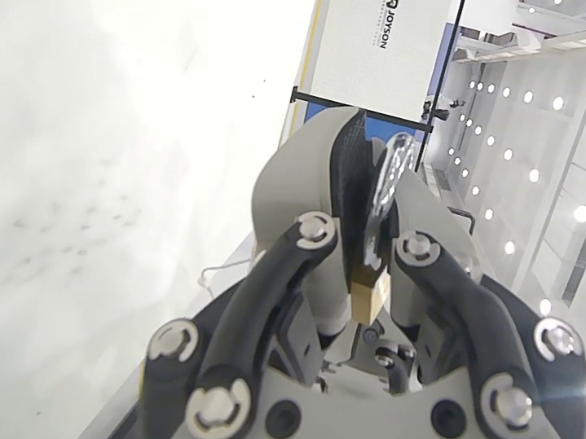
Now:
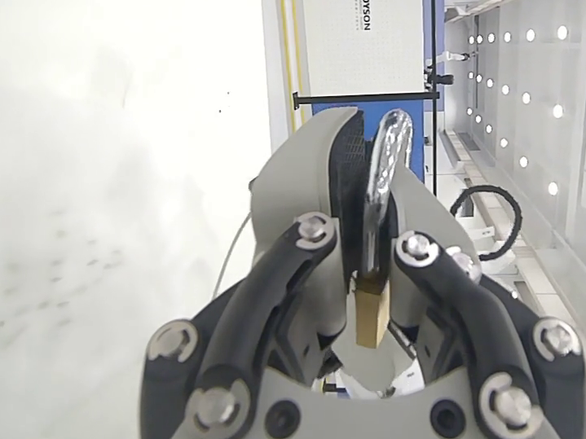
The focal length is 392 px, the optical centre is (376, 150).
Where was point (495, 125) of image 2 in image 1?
[472, 171]
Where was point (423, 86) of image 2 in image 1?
[420, 116]
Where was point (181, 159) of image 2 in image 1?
[212, 134]
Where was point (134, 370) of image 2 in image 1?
[113, 331]
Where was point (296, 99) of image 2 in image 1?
[295, 93]
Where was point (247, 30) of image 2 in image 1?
[296, 26]
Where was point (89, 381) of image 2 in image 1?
[76, 333]
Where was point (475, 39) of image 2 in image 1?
[476, 85]
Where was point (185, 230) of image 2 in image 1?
[193, 203]
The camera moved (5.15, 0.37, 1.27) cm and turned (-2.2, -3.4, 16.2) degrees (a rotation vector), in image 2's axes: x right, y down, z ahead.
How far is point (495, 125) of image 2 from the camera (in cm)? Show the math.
In image 1: (472, 171)
Lens distortion: small
Corrected for the turn = (472, 171) rotated by (2.2, 3.4, -16.2) degrees = (497, 125)
Shift in x = 497 − 495 = 2 px, too small to triangulate
Estimated depth ≈ 917.7 cm
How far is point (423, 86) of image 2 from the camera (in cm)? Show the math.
In image 1: (420, 116)
Lens distortion: small
Corrected for the turn = (420, 116) rotated by (2.2, 3.4, -16.2) degrees = (430, 86)
Shift in x = 430 − 423 = 7 px, too small to triangulate
Estimated depth ≈ 295.6 cm
